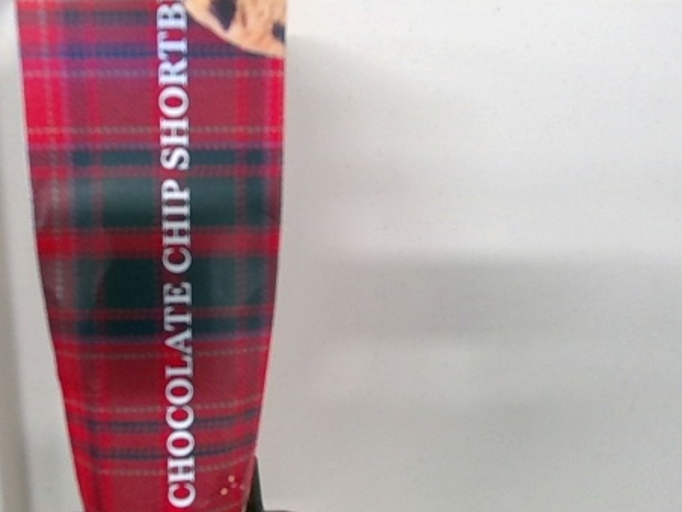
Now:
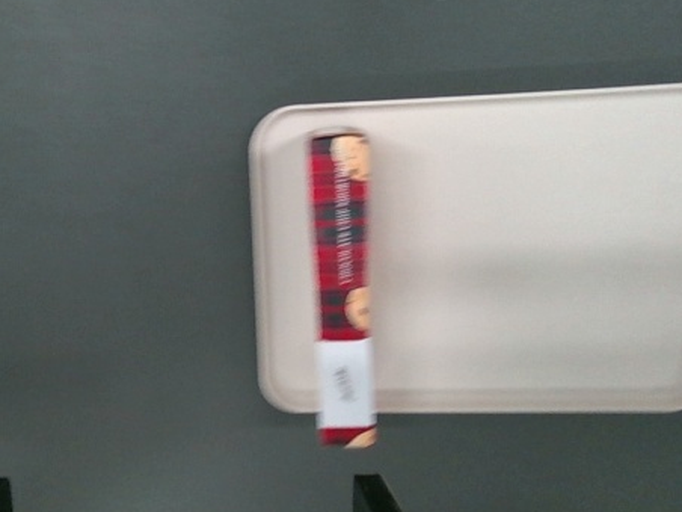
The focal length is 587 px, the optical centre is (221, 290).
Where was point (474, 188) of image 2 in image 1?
[505, 161]
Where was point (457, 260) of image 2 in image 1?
[466, 308]
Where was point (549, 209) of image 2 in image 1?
[643, 208]
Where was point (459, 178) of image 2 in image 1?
[476, 141]
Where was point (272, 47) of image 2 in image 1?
out of view
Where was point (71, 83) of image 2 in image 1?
out of view
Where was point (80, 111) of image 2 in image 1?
out of view
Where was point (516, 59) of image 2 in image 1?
out of view
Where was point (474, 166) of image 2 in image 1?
[507, 116]
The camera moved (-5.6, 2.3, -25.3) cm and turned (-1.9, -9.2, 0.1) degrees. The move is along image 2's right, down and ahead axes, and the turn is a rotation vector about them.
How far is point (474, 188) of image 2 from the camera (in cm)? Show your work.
Same point in image 1: (505, 161)
Lens distortion: small
Without the rotation = (505, 161) rotated by (1.9, 9.2, -0.1) degrees = (635, 126)
Parallax in x = 635 - 474 = 161 px
Pixels from centre = 635 - 221 = 414 px
Depth = (focal length · move right - pixels from centre · move ahead) / parallax = (587 · (-5.6) - 414 · (-25.3)) / 161 = (-3287.2 - (-10474.2)) / 161 = 7187 / 161 = 44.6 cm
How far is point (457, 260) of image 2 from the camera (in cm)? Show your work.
Same point in image 1: (466, 308)
Lens distortion: small
Without the rotation = (466, 308) rotated by (1.9, 9.2, -0.1) degrees = (586, 289)
Parallax in x = 586 - 457 = 129 px
Pixels from centre = 586 - 221 = 365 px
Depth = (focal length · move right - pixels from centre · move ahead) / parallax = (587 · (-5.6) - 365 · (-25.3)) / 129 = (-3287.2 - (-9234.5)) / 129 = 5947.3 / 129 = 46.1 cm
